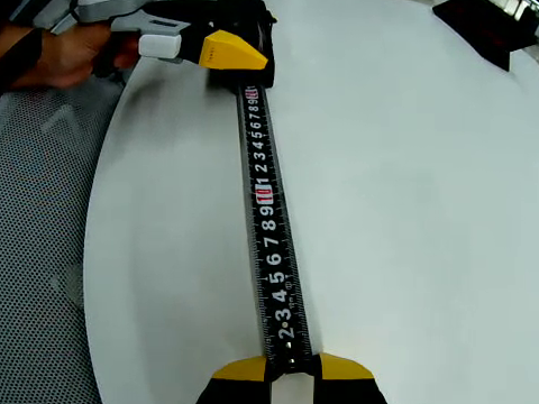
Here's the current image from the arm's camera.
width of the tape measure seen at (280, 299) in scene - 2.2 centimetres
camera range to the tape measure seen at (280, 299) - 11.1 centimetres
